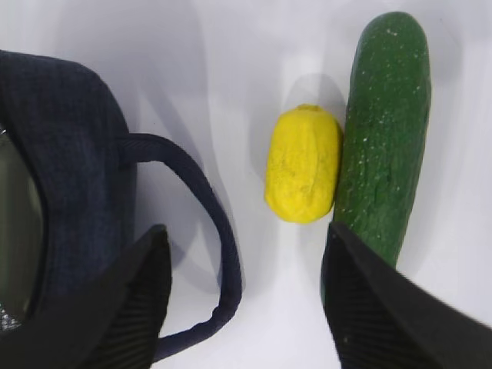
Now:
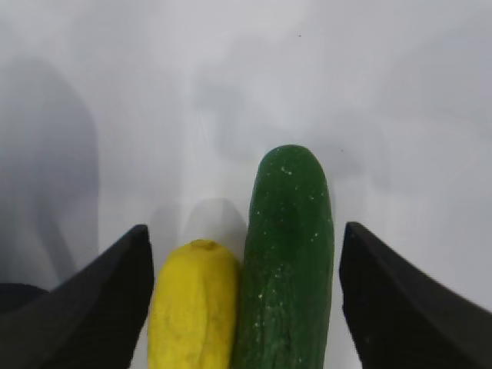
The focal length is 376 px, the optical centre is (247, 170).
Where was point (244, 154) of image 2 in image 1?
[342, 29]
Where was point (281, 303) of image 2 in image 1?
[384, 143]
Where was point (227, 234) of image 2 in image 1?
[325, 103]
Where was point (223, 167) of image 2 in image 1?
[321, 43]
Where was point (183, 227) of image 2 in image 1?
[284, 100]
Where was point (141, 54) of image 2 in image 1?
out of view
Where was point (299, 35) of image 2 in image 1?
out of view
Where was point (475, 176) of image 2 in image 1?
out of view
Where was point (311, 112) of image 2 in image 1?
out of view
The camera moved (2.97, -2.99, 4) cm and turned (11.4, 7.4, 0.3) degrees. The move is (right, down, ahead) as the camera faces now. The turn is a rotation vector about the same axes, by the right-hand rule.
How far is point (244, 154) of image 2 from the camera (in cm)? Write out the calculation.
Match in image 1: (342, 29)
Lens distortion: small
Corrected for the turn = (342, 29) rotated by (-11.4, -7.4, -0.3) degrees = (288, 111)
Parallax in x = 288 - 244 = 44 px
Pixels from centre = 288 - 247 = 41 px
Depth = (focal length × move right - pixels from centre × move ahead) / parallax = (376 × 2.97 - 41 × 4) / 44 = (1116.72 - 164) / 44 = 952.72 / 44 = 21.7 cm
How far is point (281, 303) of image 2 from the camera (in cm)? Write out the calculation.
Match in image 1: (384, 143)
Lens distortion: small
Corrected for the turn = (384, 143) rotated by (-11.4, -7.4, -0.3) degrees = (332, 217)
Parallax in y = 217 - 303 = -86 px
Pixels from centre = 217 - 170 = 47 px
Depth = (focal length × move down - pixels from centre × move ahead) / parallax = (376 × (-2.99) - 47 × 4) / (-86) = (-1124.24 - 188) / (-86) = -1312.24 / (-86) = 15.3 cm
